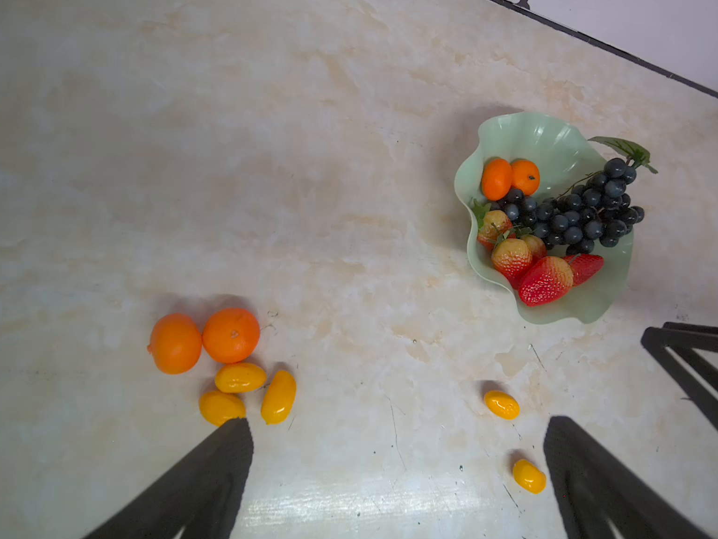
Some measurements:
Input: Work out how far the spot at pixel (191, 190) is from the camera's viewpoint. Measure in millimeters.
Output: 314 mm.
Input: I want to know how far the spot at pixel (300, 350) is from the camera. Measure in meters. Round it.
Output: 0.31 m.
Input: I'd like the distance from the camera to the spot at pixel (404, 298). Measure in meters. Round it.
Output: 0.33 m.
